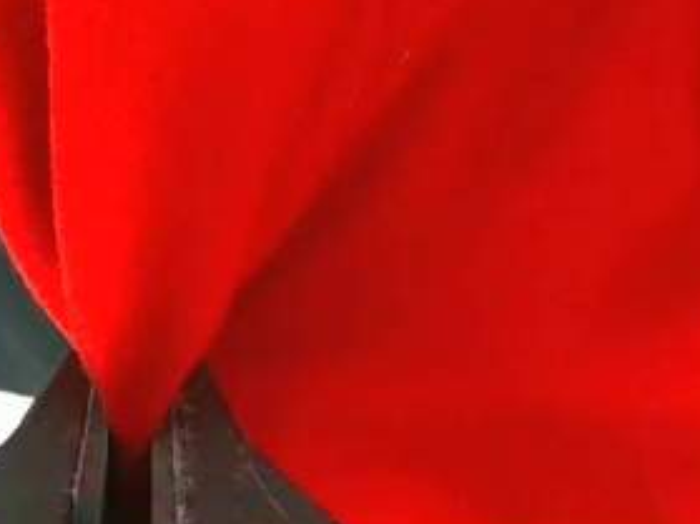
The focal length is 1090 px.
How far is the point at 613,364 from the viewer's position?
0.611 ft

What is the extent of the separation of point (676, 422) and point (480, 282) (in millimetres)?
44

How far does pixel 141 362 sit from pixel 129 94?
0.029 meters

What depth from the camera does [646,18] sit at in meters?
0.176

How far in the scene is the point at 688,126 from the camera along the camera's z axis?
18.1 centimetres

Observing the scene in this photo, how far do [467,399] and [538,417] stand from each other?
0.013 m

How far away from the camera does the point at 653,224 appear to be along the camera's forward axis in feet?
0.596

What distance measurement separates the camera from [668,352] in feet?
0.618

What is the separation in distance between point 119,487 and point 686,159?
0.386 ft

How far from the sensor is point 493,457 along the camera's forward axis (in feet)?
0.592

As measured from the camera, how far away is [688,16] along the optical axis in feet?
0.585

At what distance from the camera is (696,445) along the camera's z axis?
19.3cm

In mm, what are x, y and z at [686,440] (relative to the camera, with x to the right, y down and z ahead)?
(54, 29, 192)

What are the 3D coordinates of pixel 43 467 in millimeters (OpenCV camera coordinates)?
(-27, 18, 94)
